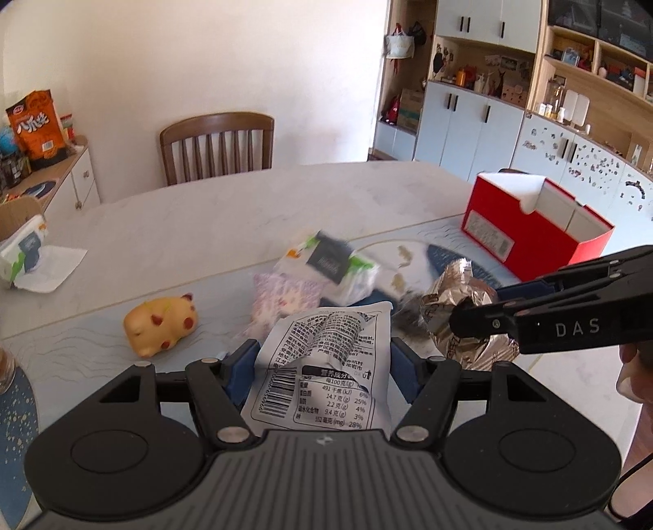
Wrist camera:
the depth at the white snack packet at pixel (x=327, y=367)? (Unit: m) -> Measured from the camera, the white snack packet at pixel (x=327, y=367) is 0.119 meters away.
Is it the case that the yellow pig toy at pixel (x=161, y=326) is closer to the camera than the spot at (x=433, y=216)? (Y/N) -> Y
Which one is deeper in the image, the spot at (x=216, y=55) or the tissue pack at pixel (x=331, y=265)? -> Of the tissue pack at pixel (x=331, y=265) and the spot at (x=216, y=55), the camera is farther from the spot at (x=216, y=55).
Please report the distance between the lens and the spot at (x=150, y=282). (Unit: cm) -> The range from the camera to the spot at (x=150, y=282) is 32.8 centimeters.
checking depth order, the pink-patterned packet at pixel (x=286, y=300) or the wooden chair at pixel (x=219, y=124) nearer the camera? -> Of the pink-patterned packet at pixel (x=286, y=300) and the wooden chair at pixel (x=219, y=124), the shallower in depth is the pink-patterned packet.
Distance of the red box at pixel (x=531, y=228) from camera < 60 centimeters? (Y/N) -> Y
